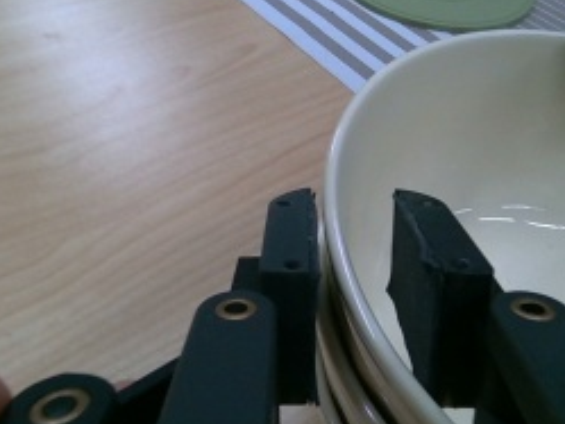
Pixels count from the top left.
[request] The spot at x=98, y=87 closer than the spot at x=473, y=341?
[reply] no
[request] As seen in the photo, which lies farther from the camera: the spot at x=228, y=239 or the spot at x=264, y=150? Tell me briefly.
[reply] The spot at x=264, y=150 sits farther back.
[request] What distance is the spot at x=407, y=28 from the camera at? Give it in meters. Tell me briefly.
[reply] It's 0.346 m away.
